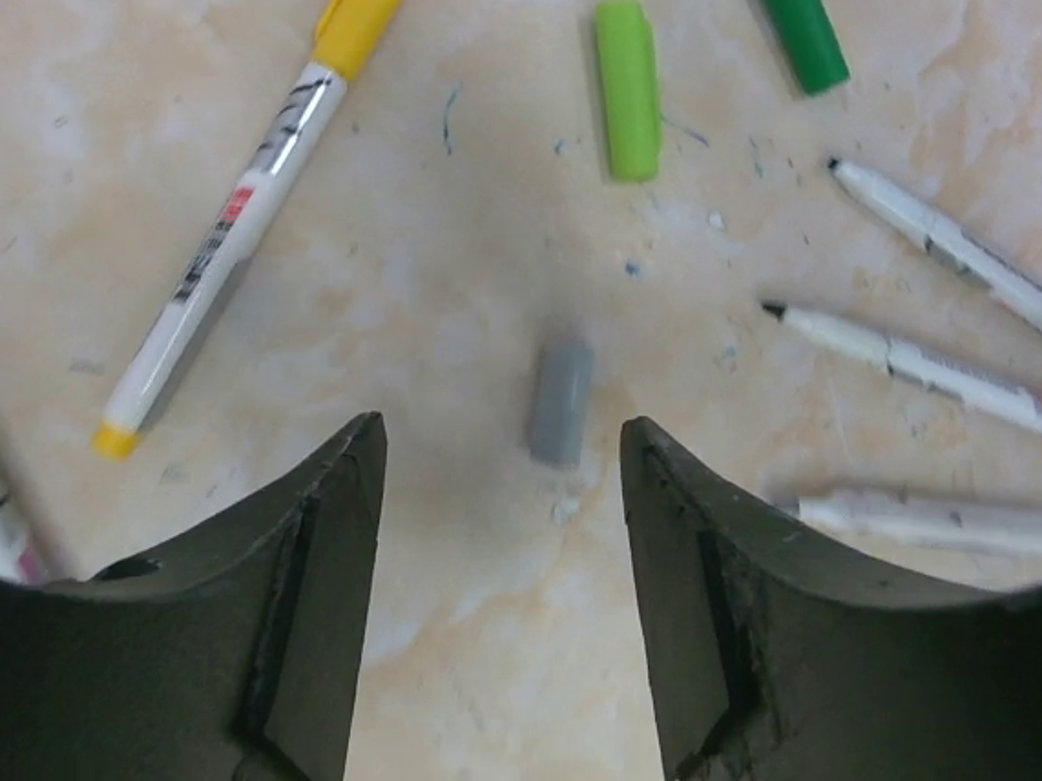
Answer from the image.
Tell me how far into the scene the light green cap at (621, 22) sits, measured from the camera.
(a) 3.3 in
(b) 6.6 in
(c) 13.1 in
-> b
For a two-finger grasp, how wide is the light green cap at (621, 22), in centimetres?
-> 1.3 cm
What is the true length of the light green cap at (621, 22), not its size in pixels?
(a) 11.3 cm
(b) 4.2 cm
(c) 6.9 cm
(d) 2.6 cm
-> b
